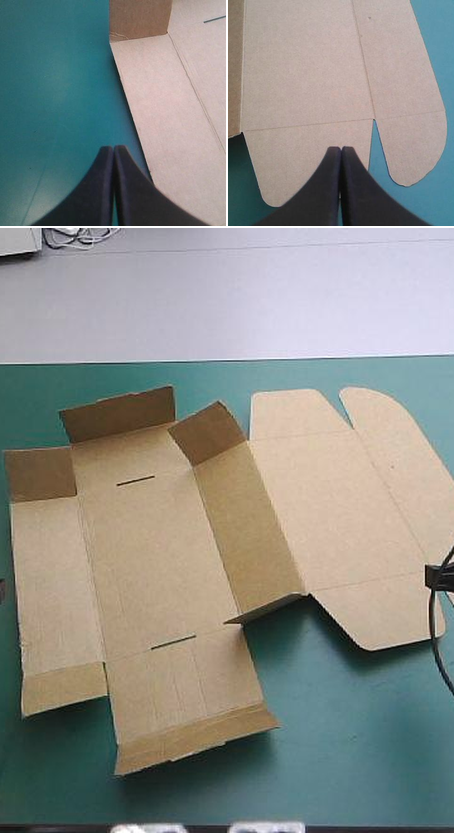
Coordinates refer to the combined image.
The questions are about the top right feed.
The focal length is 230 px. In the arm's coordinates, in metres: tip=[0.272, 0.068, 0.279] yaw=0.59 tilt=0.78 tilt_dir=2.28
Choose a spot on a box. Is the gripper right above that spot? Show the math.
Box: at (311, 84)
Spot straight below the gripper: (355, 187)
Error right in the image ≈ -0.064 m
Error up in the image ≈ 0.144 m
Image right, in the arm's axes = (cos(yaw), sin(yaw)) = (cos(0.59), sin(0.59)) = (0.831, 0.556)
Image up, in the arm's axes = (-sin(yaw), cos(yaw)) = (-0.556, 0.831)
Move = error right · image right + error up · image up = -0.064 · (0.831, 0.556) + 0.144 · (-0.556, 0.831) = (-0.133, 0.084) m
Target = tip + move = (0.272, 0.068) + (-0.133, 0.084) = (0.139, 0.152) m
Length of the move = √((-0.133)² + 0.084²) = 0.157 m
Lined up (within 0.02 m)? 0.157 ≥ 0.02, so no
